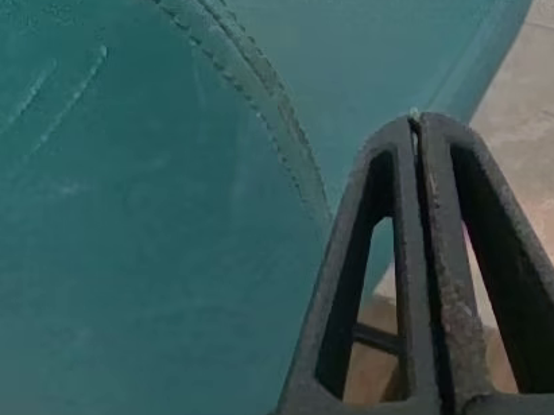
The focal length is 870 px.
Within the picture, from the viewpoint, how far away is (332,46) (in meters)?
0.377

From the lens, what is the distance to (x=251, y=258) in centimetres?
22.1

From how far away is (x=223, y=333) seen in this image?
0.245m

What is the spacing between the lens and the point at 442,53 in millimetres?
377

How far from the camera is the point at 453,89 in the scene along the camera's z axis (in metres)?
0.370
